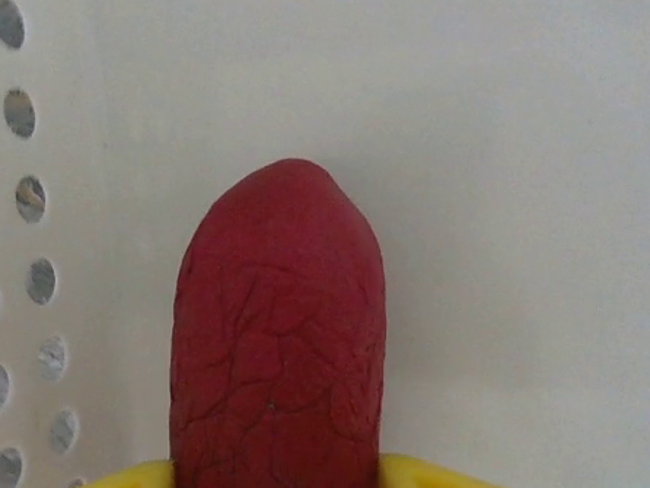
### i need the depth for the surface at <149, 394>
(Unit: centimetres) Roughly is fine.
12 centimetres

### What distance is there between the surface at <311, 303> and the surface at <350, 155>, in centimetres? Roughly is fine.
4 centimetres

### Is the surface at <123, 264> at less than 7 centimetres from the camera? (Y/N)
N

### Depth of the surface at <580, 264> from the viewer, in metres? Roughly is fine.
0.11 metres

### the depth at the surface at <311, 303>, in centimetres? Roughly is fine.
8 centimetres

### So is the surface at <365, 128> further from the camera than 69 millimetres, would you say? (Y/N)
Y

